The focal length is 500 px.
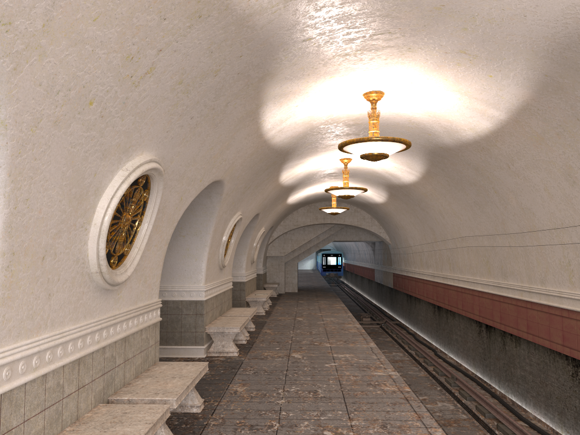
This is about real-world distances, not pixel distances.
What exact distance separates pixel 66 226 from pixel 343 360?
5.96m

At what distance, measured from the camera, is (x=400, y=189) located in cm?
1365

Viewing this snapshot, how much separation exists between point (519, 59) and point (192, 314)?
632 centimetres

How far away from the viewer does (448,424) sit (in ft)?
28.3

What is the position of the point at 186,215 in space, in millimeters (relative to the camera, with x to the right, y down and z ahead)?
(-1742, -33, 8464)

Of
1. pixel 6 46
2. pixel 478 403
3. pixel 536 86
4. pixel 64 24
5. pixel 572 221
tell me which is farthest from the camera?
pixel 478 403

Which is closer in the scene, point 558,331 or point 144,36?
point 144,36

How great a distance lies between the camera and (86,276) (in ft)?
13.0

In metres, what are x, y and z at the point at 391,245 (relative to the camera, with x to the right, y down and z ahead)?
(4.31, 1.19, 21.40)

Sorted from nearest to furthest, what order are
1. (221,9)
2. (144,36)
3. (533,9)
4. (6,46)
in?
(6,46), (144,36), (221,9), (533,9)

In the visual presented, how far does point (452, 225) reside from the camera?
1206cm

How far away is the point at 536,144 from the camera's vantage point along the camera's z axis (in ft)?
21.4

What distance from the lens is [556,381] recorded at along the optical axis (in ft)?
25.8

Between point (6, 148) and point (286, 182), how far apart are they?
1016 centimetres

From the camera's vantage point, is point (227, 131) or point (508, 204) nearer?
point (227, 131)

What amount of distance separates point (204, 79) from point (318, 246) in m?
19.7

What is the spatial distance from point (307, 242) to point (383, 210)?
18.2 feet

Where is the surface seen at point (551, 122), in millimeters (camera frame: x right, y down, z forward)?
(3057, -1114, 5861)

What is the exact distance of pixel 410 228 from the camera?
16.4 metres

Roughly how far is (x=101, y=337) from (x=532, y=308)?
7107mm

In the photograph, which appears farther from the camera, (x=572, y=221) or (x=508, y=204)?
(x=508, y=204)

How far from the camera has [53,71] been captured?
2622mm

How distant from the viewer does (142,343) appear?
5389mm
